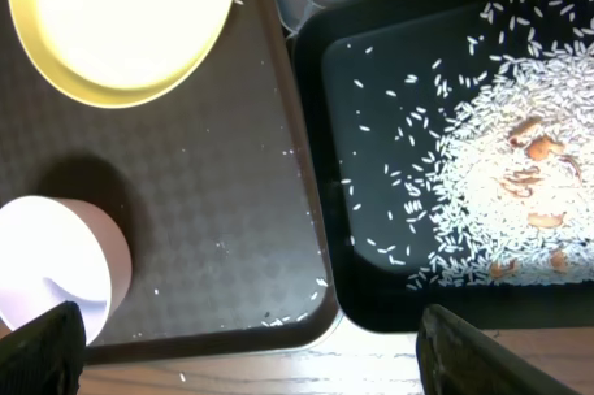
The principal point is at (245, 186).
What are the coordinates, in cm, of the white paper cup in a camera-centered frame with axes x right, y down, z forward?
(-15.7, 5.8, 35.1)

